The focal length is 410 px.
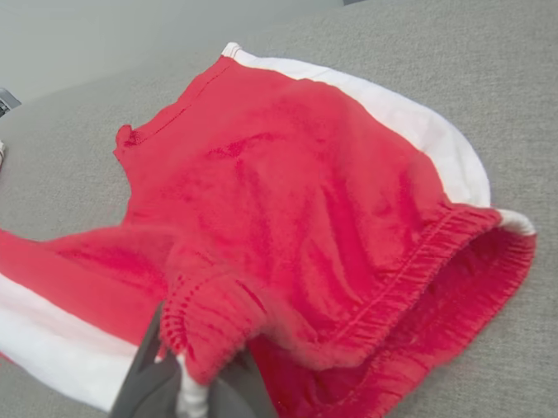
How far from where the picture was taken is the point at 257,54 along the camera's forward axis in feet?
1.281

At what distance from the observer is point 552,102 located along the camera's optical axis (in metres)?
0.249

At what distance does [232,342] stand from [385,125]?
0.204 metres

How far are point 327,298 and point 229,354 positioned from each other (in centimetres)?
12.6

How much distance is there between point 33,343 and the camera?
10.4 cm

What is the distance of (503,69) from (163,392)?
0.277 metres

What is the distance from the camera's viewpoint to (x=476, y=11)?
1.061 ft

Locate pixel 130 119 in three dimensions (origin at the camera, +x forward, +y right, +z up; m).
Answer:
(0.403, -0.148, 0.091)

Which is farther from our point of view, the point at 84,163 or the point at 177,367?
the point at 84,163

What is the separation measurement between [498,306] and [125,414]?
174 mm

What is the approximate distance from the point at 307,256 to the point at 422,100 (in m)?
0.128

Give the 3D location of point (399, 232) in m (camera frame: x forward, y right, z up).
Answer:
(0.206, 0.054, -0.012)

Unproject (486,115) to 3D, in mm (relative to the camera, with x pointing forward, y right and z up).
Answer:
(257, 109, 49)

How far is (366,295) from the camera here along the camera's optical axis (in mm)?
193

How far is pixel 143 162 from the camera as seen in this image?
324 mm

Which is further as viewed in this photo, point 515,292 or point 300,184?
point 300,184

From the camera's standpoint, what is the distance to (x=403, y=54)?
0.314 m

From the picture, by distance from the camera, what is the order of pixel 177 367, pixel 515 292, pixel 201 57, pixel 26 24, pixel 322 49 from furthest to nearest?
pixel 26 24 → pixel 201 57 → pixel 322 49 → pixel 515 292 → pixel 177 367

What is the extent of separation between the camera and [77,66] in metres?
0.933

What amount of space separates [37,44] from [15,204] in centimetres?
69.0

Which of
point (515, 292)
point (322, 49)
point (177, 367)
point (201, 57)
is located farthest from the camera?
point (201, 57)

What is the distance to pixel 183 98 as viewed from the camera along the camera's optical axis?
36.8 centimetres
